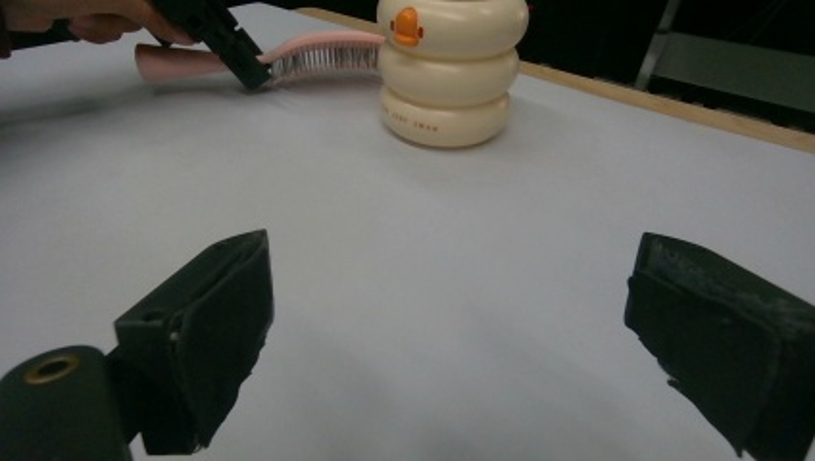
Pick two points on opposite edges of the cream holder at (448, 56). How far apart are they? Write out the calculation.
True span ≈ 9.2 cm
Opposite edges: (381, 73), (516, 73)
Apparent span = 516 − 381 = 135 px
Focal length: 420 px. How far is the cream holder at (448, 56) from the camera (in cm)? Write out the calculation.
Distance = focal length × true span / apparent span = 420 × 9.2 / 135 = 28.6 cm
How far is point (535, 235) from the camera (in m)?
0.239
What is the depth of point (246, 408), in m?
0.160
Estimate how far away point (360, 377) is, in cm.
17.0
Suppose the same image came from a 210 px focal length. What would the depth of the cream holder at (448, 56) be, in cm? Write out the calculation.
Distance = focal length × true span / apparent span = 210 × 9.2 / 135 = 14.3 cm
